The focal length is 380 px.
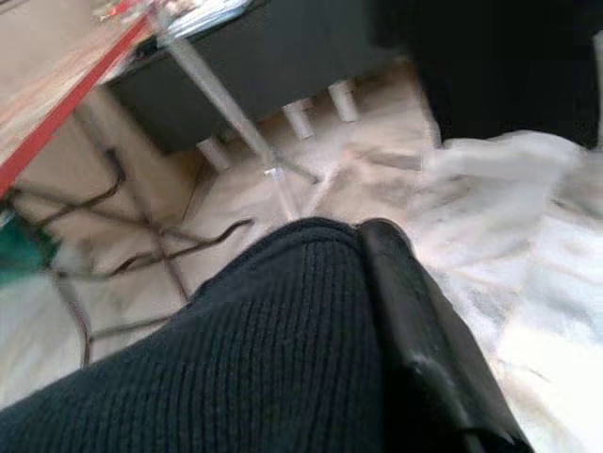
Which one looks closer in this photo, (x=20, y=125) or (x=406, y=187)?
(x=20, y=125)

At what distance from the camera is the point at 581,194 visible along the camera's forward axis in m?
0.843

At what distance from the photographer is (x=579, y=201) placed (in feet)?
2.743

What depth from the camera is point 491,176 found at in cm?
97.9

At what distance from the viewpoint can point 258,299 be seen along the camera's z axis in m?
0.065

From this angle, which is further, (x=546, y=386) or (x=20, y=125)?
(x=546, y=386)

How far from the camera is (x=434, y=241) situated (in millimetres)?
931

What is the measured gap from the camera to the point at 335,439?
65 mm

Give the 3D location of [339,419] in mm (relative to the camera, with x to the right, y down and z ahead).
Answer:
(7, 34, 65)

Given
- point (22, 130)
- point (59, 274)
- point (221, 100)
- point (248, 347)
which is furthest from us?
point (59, 274)

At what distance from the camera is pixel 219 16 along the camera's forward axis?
1.106 m

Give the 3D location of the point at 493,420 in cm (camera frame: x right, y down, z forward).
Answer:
(3.4, 3.4, 6.5)

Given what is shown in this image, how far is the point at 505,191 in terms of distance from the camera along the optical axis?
932mm

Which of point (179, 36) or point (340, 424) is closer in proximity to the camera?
point (340, 424)

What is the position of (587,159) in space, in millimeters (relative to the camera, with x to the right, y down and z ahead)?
(686, -155, 890)

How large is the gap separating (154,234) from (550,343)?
2.801ft

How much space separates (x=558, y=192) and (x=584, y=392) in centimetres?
44.8

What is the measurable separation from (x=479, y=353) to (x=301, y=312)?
4.4cm

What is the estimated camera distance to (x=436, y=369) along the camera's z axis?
0.071 meters

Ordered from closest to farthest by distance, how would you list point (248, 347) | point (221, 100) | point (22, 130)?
1. point (248, 347)
2. point (22, 130)
3. point (221, 100)

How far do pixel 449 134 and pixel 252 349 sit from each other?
1.013 metres

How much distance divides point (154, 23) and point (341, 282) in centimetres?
79.3

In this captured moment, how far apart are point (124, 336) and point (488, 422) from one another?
1350 millimetres
